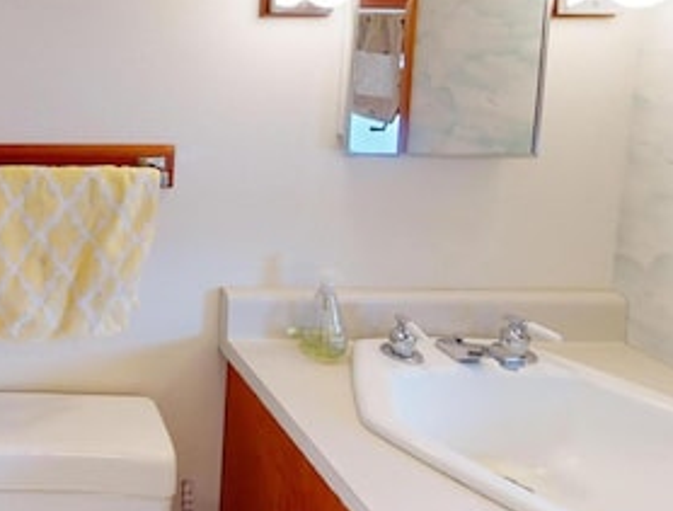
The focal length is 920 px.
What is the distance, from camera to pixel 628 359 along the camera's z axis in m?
2.09

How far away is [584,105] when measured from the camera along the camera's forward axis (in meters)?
2.10

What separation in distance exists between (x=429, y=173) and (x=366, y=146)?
0.18 metres

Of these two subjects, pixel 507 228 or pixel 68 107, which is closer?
pixel 68 107

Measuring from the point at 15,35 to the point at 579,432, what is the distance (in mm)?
1321

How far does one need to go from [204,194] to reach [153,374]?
40 centimetres

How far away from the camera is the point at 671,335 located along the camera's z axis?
2062mm

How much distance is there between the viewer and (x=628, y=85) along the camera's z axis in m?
2.11

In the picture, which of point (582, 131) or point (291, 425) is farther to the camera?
point (582, 131)

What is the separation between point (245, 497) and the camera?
1894 mm

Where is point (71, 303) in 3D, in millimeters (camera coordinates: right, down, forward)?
(-521, 97, 1767)

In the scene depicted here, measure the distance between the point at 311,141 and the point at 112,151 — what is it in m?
0.42

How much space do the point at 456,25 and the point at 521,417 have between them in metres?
0.78

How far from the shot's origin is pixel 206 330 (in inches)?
78.1

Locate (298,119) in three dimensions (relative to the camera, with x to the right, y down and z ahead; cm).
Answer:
(-8, -29, 193)

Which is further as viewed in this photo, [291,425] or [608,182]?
[608,182]

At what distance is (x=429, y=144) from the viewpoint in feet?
6.46

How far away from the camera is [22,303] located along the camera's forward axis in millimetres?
1717

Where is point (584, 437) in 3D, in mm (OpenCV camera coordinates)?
(448, 329, 1860)

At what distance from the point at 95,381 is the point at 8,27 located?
0.76 meters

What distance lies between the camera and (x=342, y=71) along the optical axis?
1920 millimetres
